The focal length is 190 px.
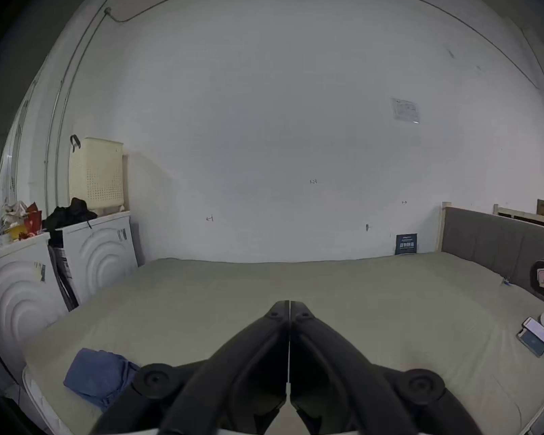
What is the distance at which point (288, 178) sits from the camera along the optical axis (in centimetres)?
108.5

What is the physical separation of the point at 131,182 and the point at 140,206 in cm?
20.9

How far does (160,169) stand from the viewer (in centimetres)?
115.4

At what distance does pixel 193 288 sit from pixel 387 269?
3.138 ft

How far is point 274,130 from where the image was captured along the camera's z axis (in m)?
1.054

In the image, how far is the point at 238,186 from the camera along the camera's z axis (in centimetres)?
112.0

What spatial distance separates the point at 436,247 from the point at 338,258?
762 millimetres

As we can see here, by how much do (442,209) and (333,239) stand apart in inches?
32.46

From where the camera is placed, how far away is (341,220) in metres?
1.090

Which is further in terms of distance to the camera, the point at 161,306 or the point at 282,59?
the point at 282,59

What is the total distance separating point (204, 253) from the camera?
3.938ft

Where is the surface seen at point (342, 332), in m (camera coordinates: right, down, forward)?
(0.197, 0.334, 0.466)

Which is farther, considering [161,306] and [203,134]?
[203,134]

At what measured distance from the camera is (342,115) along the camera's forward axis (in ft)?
3.276

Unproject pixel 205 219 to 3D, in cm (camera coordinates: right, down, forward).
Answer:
(-41.5, 0.8, 116.7)

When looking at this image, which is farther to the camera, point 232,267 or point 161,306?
point 232,267

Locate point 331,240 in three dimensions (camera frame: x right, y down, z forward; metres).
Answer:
(0.359, 0.139, 1.111)

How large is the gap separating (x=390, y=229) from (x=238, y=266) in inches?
38.17

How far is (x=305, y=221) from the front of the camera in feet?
3.643

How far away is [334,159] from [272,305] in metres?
0.848

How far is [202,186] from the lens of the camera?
3.743 ft
